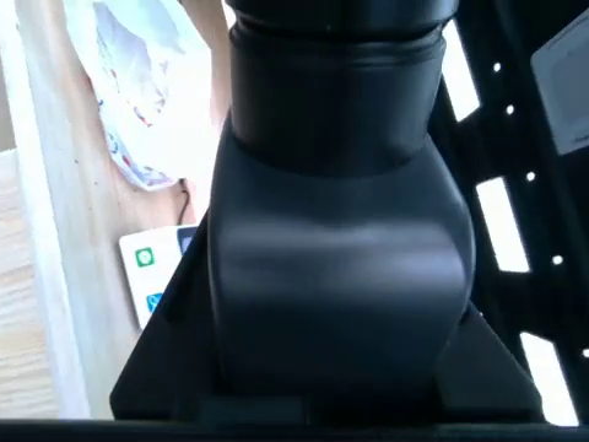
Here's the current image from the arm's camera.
quick q: the scanner at (153, 276) farther from cam than the spot at (150, 398)? Return a boolean.
True

quick q: the spot at (73, 49) farther from cam than the spot at (182, 156)? Return a boolean.
False

quick q: the spot at (60, 27) farther from cam than the spot at (5, 225)? Return a boolean.
True

quick q: the spot at (146, 273) farther from cam than the spot at (194, 98)? Return a boolean.
False

Can you measure the scanner at (153, 276) to the spot at (182, 156)? Use centimeters.
About 26.1 centimeters.

I need the actual distance from the spot at (146, 273) to the spot at (60, 27), not the on-screen one. Use centimeters.
About 25.9 centimeters.

Distance from the spot at (5, 225) to the spot at (194, 98)? Use centimeters.
About 42.5 centimeters.

